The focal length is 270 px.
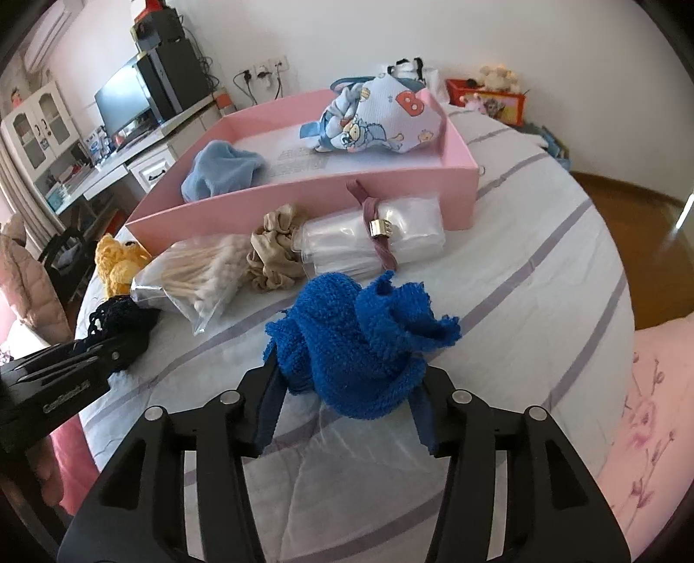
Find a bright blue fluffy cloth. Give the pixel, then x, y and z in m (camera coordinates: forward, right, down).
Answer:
(360, 338), at (0.087, 0.006, 0.019)

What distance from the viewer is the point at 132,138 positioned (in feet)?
3.63

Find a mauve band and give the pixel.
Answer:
[369, 208]

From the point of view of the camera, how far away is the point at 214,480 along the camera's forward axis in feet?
0.14

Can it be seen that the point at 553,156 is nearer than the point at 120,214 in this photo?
Yes

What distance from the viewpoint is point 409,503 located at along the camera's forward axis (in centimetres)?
8.3

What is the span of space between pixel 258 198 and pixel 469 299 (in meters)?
0.14

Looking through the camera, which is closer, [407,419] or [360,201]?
[407,419]

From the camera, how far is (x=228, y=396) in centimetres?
7.5

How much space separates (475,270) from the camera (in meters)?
0.15

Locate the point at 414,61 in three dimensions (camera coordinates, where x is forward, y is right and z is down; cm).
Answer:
(87.9, 32.9, -99.2)

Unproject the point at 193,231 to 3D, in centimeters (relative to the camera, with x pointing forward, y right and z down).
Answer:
(19.7, -12.4, -4.0)

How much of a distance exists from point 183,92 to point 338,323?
57.09 inches

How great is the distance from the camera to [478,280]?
0.14 meters

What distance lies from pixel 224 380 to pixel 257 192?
118 mm

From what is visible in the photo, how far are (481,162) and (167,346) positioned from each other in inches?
12.15

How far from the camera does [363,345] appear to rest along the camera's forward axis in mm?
87

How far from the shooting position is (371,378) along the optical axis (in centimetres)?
8.6

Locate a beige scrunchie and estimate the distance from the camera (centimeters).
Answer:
(273, 256), 15.2 centimeters
